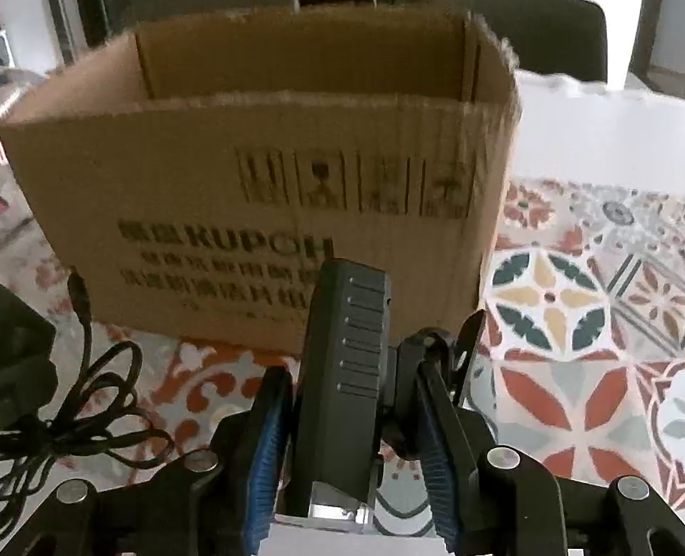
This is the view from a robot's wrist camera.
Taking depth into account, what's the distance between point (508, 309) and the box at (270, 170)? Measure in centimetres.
17.8cm
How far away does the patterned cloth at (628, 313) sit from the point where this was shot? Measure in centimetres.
24.9cm
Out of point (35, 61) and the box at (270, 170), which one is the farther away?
point (35, 61)
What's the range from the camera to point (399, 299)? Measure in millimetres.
188mm
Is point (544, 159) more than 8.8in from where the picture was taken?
yes
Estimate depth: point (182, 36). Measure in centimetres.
25.1cm
